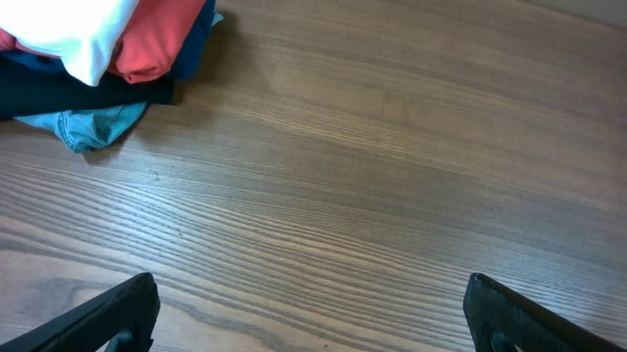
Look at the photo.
Sideways adjustment for the white fabric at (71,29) in cm?
left: 21.0
In the wrist camera, up or down from the end effector centerline, how far is the white fabric in cm?
up: 6.7
From this vantage point, how far off is the white fabric in cm? Number only.
27.2
